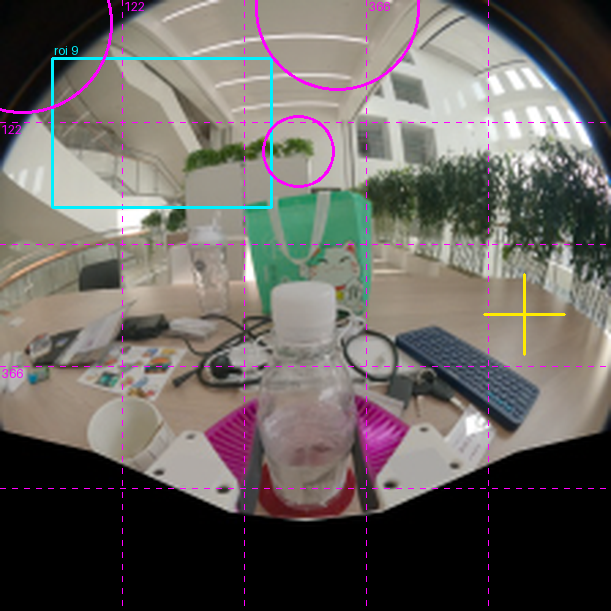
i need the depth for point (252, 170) 236 centimetres
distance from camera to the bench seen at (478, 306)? 53 centimetres
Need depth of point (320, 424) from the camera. 9 centimetres
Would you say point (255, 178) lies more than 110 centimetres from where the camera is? yes
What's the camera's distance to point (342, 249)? 44 centimetres
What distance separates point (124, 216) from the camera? 322 centimetres
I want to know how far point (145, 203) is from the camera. 389 centimetres
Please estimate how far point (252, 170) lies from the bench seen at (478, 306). 263 centimetres
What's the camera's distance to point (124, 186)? 336 centimetres
